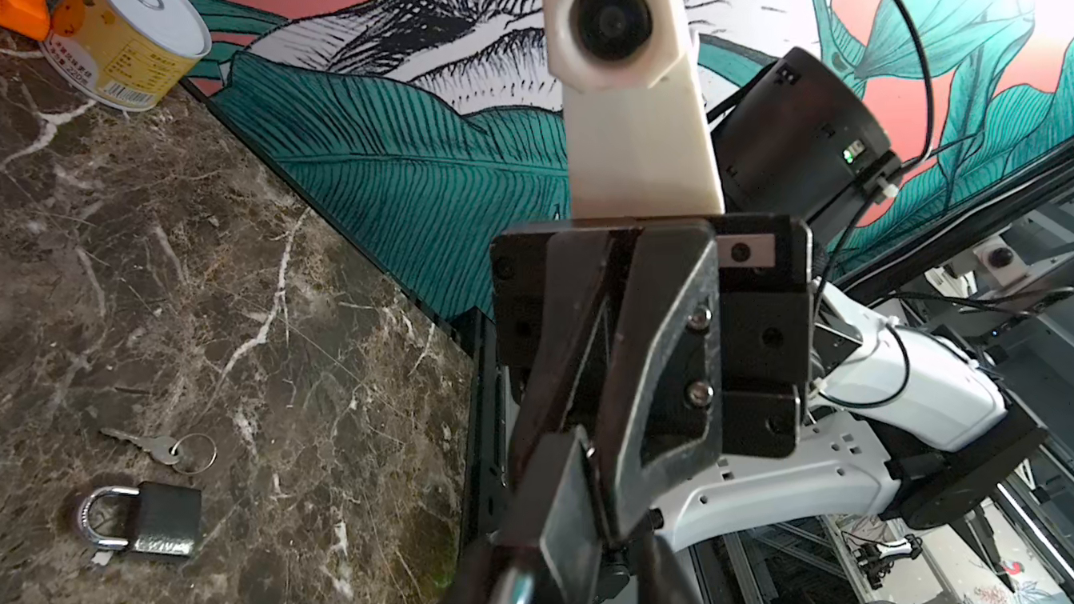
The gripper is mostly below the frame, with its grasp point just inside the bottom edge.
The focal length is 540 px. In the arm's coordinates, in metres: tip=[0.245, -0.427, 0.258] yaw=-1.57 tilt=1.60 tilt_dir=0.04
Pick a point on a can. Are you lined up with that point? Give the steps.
Can: pixel (132, 38)
Spot straight below the gripper: (558, 568)
Error right in the picture: about -0.219 m
Error up in the picture: about 0.309 m
Picture right, in the arm's axes = (cos(yaw), sin(yaw)) = (cos(-1.57), sin(-1.57)) = (0.001, -1.000)
Picture up, in the arm's axes = (-sin(yaw), cos(yaw)) = (1.000, 0.001)
Move = error right * picture right + error up * picture up = -0.219 * (0.001, -1.000) + 0.309 * (1.000, 0.001) = (0.309, 0.219) m
New position = tip + move = (0.245, -0.427) + (0.309, 0.219) = (0.554, -0.208) m
Distance to move = sqrt(0.309^2 + 0.219^2) = 0.379 m
Lined up (within 0.02 m)? 0.379 >= 0.02, so no
